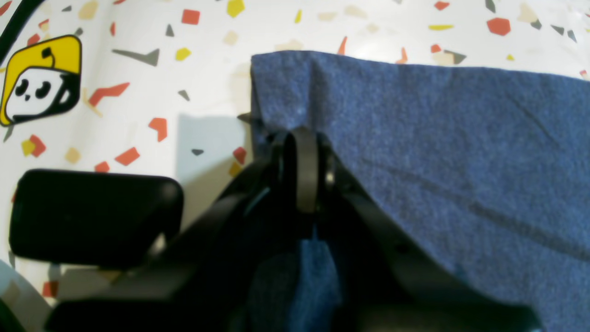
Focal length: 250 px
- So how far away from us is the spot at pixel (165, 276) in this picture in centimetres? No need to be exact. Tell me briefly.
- Roughly 5cm from the viewpoint.
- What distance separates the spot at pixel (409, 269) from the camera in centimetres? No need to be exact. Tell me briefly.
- 6cm.
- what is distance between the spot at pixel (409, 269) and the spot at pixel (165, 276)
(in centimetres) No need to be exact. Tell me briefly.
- The distance is about 5cm.
